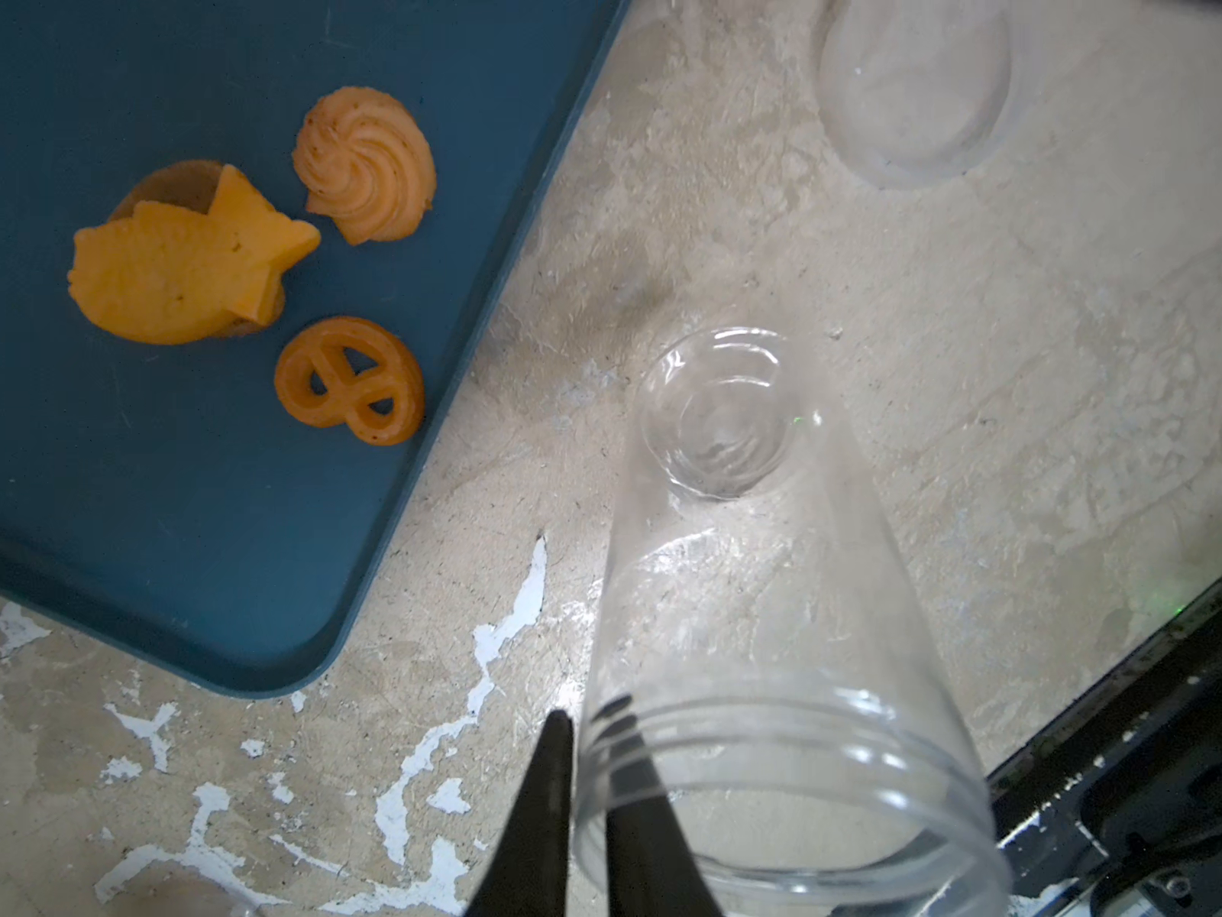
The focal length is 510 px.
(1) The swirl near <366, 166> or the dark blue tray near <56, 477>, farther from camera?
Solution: the dark blue tray
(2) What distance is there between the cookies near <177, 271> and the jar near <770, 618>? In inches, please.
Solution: 8.6 inches
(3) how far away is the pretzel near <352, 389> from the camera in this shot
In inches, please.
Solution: 6.6 inches
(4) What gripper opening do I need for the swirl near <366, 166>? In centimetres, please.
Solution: 3.8 centimetres
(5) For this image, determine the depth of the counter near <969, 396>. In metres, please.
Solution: 0.186 metres
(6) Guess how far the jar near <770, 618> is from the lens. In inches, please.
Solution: 7.8 inches
